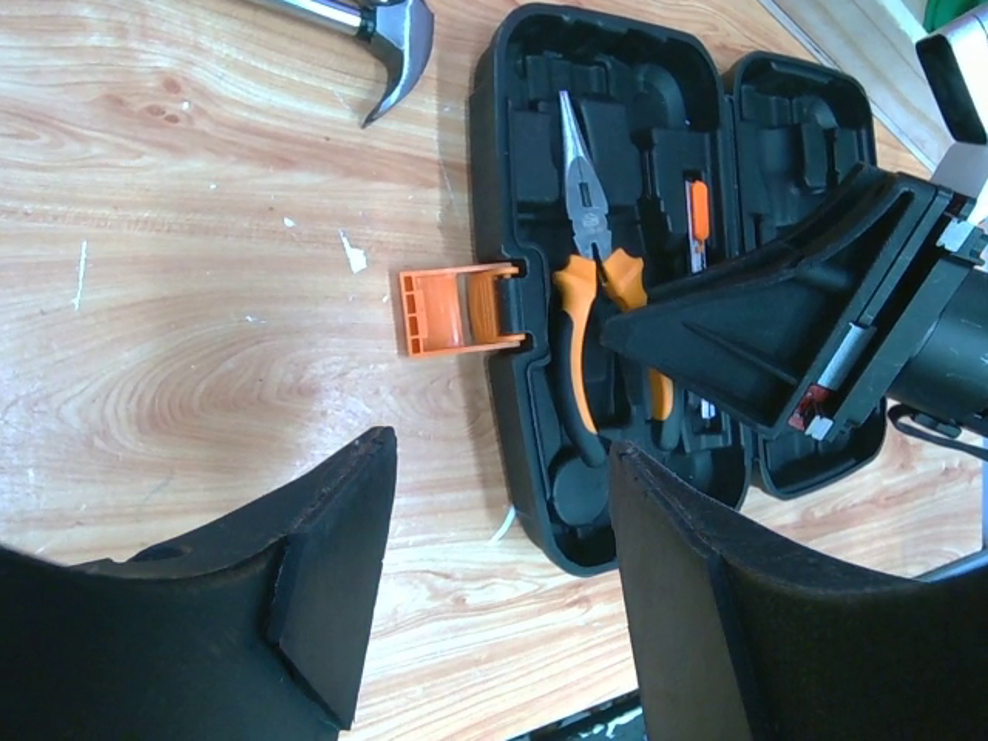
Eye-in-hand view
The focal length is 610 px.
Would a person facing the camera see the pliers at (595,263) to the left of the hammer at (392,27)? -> Yes
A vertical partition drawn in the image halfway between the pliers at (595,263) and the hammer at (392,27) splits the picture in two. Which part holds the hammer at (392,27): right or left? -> Left
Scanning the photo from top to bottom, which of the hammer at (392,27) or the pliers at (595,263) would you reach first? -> The hammer
